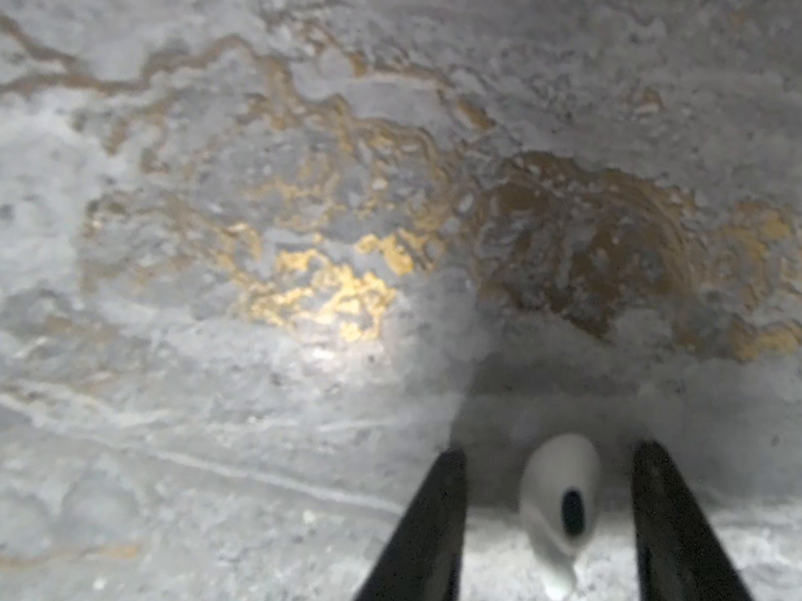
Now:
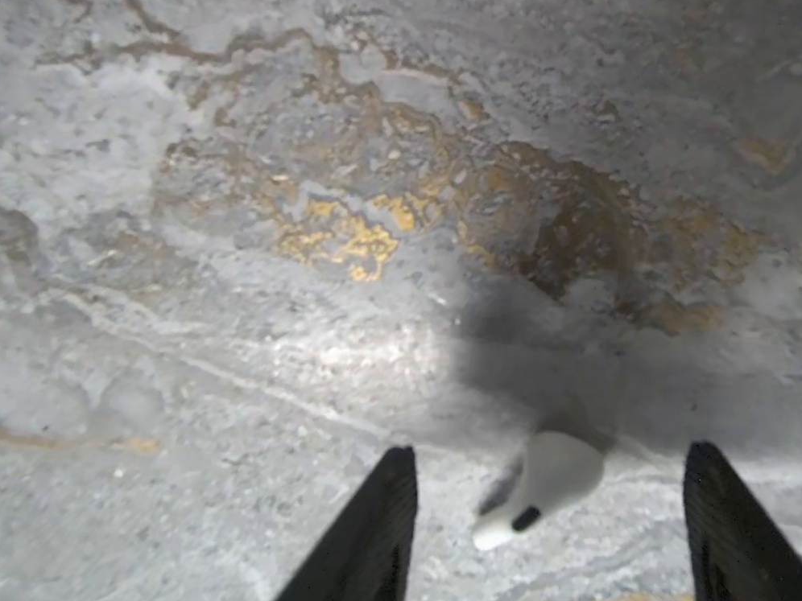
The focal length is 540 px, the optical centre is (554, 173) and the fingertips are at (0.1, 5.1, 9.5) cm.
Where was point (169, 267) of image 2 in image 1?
[116, 350]
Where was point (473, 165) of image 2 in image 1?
[479, 187]
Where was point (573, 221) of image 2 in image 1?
[614, 242]
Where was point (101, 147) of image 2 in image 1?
[2, 215]
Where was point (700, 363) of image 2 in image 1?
[779, 391]
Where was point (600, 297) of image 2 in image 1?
[653, 328]
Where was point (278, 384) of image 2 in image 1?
[271, 469]
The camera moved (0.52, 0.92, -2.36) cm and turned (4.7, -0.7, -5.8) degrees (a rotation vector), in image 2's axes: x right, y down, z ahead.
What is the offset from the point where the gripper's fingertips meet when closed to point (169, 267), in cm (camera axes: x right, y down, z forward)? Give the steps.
Match in image 1: (116, 350)
Lens distortion: small
Without the rotation = (116, 350) rotated by (-4.7, 0.7, 5.8) degrees = (97, 352)
Shift in y = 352 - 267 = 85 px
Pixels from centre = 352 - 173 = 179 px
Depth = (focal length · move down - pixels from centre · move ahead) / shift = (540 · 0.92 - 179 · (-2.36)) / 85 = (496.8 - (-422.44)) / 85 = 919.24 / 85 = 10.8 cm
Right of the camera = (x - centre x) · depth / focal length = (169 - 554) · 10.8 / 540 = -7.7 cm
Down from the camera = (y - centre y) · depth / focal length = (267 - 173) · 10.8 / 540 = 1.9 cm
From the fingertips = (right, down, depth) - fingertips = (-7.7, 1.9, 10.8) - (0.1, 5.1, 9.5) = (-7.8, -3.2, 1.3) cm
Between the fingers? no
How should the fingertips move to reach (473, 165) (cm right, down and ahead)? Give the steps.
Match in image 1: (479, 187)
Lens distortion: small
Without the rotation = (479, 187) rotated by (-4.7, 0.7, 5.8) degrees = (482, 224)
Shift in y = 224 - 165 = 59 px
Pixels from centre = 224 - 173 = 51 px
Depth = (focal length · move down - pixels from centre · move ahead) / shift = (540 · 0.92 - 51 · (-2.36)) / 59 = (496.8 - (-120.36)) / 59 = 617.16 / 59 = 10.5 cm
Right of the camera = (x - centre x) · depth / focal length = (473 - 554) · 10.5 / 540 = -1.6 cm
Down from the camera = (y - centre y) · depth / focal length = (165 - 173) · 10.5 / 540 = -0.2 cm
From the fingertips = (right, down, depth) - fingertips = (-1.6, -0.2, 10.5) - (0.1, 5.1, 9.5) = (-1.7, -5.3, 1.0) cm
Between the fingers? no
